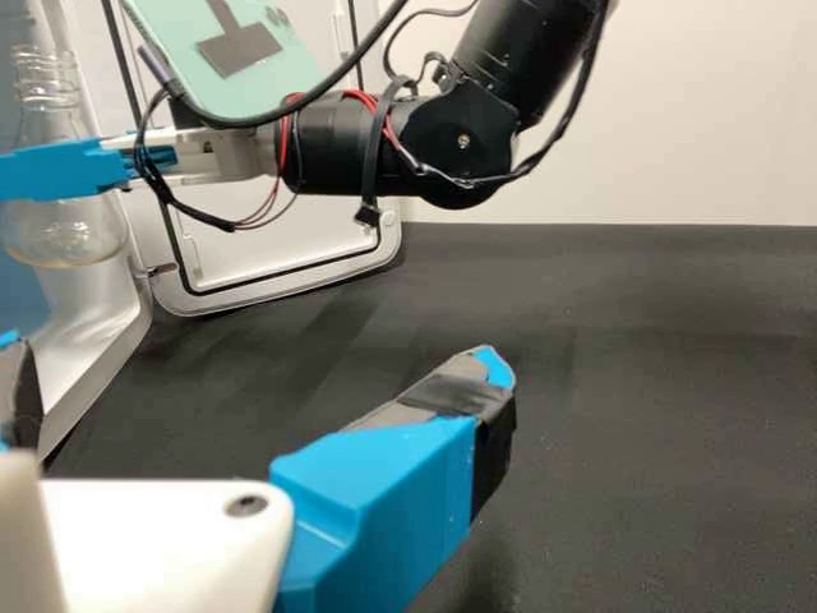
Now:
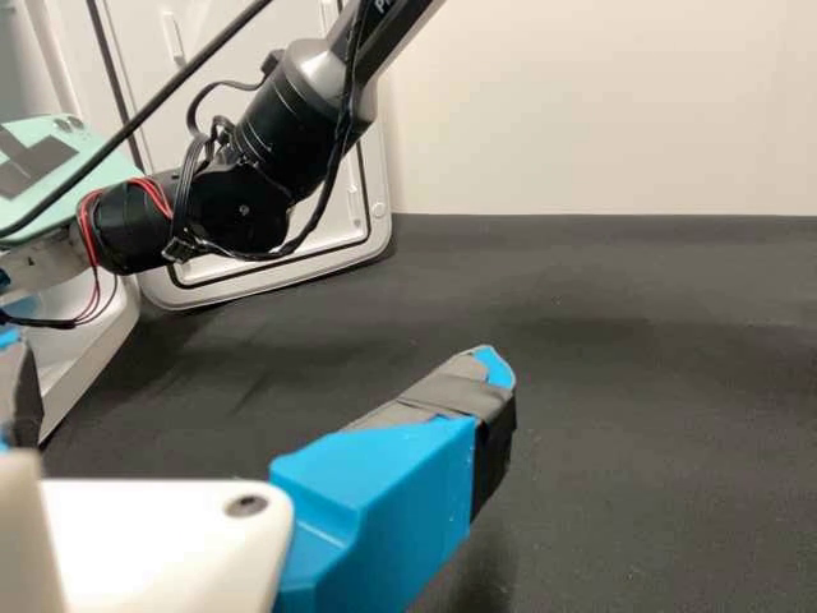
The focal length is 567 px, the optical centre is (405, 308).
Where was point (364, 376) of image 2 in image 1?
[373, 382]
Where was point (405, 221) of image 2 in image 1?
[415, 230]
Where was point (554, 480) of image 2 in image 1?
[563, 488]
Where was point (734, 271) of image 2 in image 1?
[747, 279]
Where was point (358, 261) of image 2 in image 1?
[367, 269]
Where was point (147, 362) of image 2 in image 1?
[158, 367]
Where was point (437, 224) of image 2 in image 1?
[446, 232]
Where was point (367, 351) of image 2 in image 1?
[375, 358]
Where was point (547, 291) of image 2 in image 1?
[556, 299]
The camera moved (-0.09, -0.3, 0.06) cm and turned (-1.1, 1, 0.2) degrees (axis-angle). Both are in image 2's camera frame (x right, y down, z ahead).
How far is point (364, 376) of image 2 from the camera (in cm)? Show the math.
Same point in image 1: (373, 382)
Lens distortion: small
With the camera's turn undone = (373, 382) rotated by (1.1, -1, -0.2) degrees = (363, 371)
Shift in y = 371 - 376 = -5 px, too small to triangulate
Depth by eye ≈ 42.9 cm
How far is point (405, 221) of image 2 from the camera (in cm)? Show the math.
Same point in image 1: (415, 230)
Lens distortion: small
With the camera's turn undone = (415, 230) rotated by (1.1, -1, -0.2) degrees = (405, 219)
Shift in y = 219 - 221 = -2 px, too small to triangulate
Depth by eye ≈ 74.6 cm
